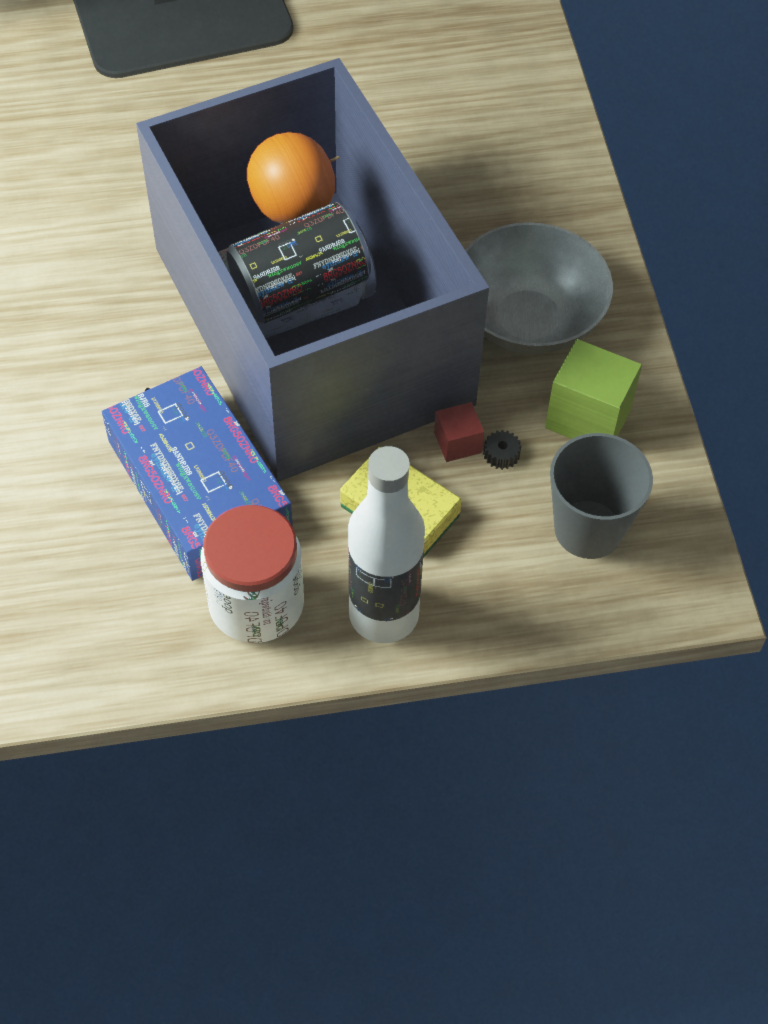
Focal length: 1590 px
What is the range offset of the surface at column 475, row 190 behind the box located at column 189, row 460? (Unit: m) Answer: 0.24m.
Is the bowl located at column 540, row 286 nearer to the point the photo was taken from than the jar located at column 253, row 573? Answer: No.
Determine whether the block located at column 458, row 432 is located at a distance greater than 1m from the camera. Answer: Yes.
Distance of the surface at column 242, row 80 from the lens? (Unit: m) Answer: 1.69m.
the surface at column 247, row 391 or the surface at column 254, row 860 nearer to camera Answer: The surface at column 247, row 391.
What's the camera depth reading for the surface at column 658, row 834? (Unit: m) Answer: 2.08m.
